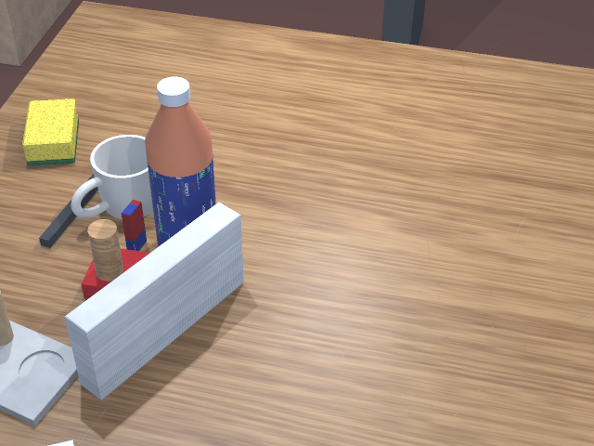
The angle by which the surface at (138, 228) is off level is 90 degrees.
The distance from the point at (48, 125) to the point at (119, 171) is 113 mm.
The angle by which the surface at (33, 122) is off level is 0 degrees.
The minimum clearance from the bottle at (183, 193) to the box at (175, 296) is 21 mm.
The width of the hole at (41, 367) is 42 mm.
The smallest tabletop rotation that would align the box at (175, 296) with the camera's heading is 39 degrees.
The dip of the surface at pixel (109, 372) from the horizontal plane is 90 degrees.
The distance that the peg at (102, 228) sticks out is 59 mm.
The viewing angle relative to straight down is 47 degrees.
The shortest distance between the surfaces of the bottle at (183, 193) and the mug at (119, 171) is 30 mm.
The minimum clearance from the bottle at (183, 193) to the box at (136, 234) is 13 mm.
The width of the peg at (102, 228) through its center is 28 mm.
